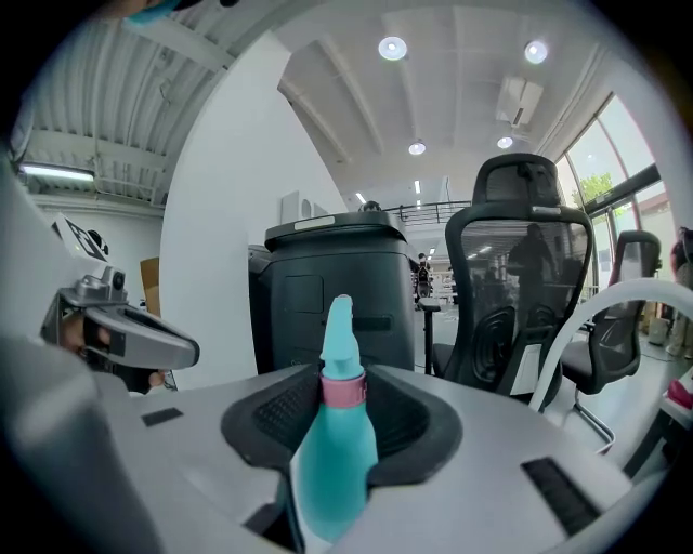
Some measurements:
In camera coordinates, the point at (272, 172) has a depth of 60.2 inches.
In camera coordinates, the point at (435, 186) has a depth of 190.7 inches.
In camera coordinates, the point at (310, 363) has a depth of 20.2 inches.
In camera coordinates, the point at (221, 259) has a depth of 15.3 inches.
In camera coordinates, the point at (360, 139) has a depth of 163.9 inches.
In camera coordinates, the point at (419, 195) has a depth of 205.3 inches.
